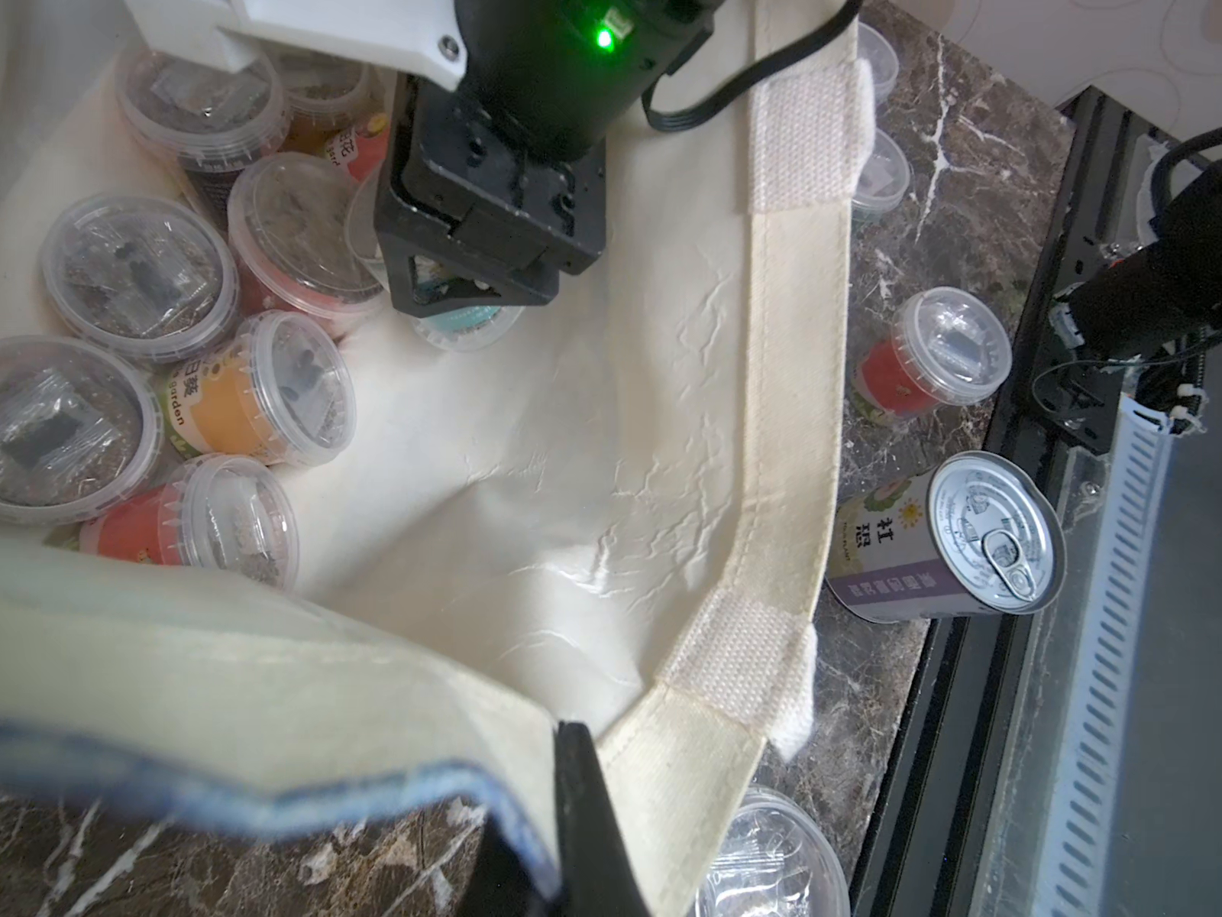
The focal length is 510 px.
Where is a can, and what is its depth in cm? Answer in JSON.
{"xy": [944, 545], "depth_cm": 24.3}
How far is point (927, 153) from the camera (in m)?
0.457
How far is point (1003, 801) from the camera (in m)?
0.289
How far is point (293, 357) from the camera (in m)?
0.235
